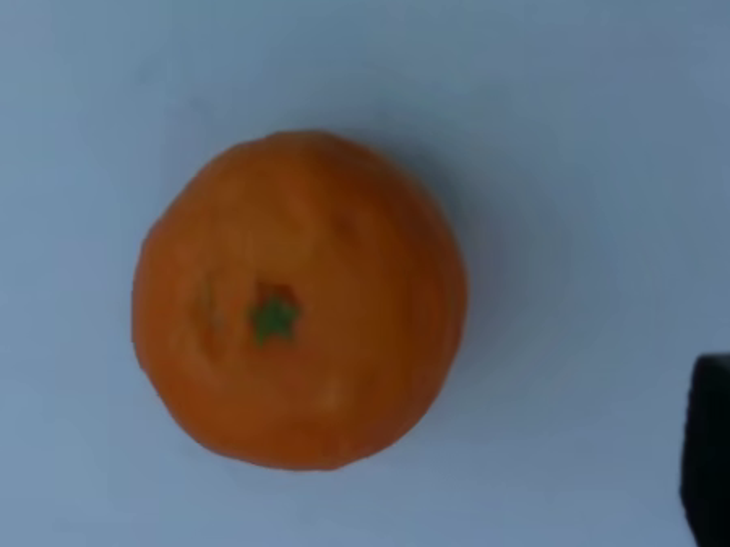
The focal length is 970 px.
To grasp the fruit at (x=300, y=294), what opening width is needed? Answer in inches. 2.6in
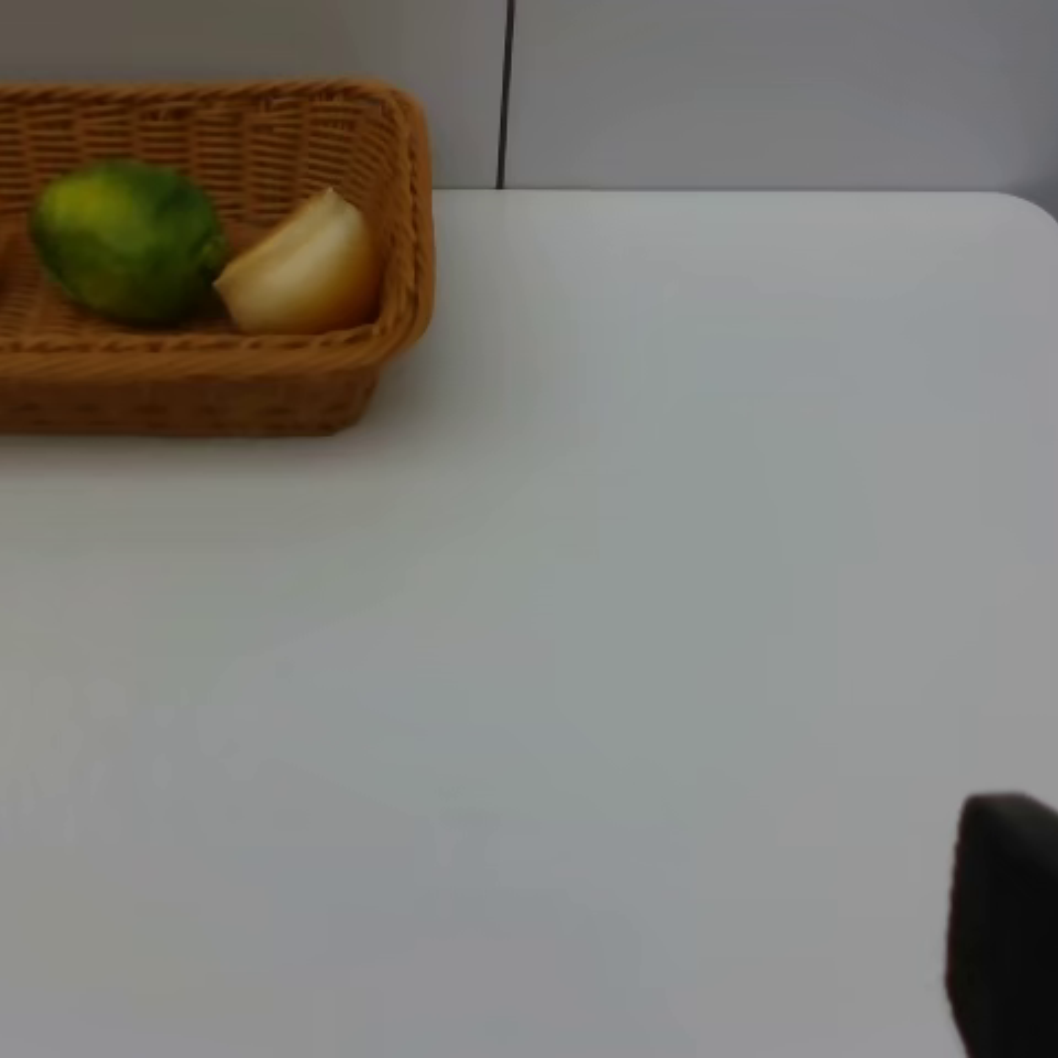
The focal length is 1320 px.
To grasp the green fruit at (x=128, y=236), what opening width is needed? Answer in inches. 3.0in
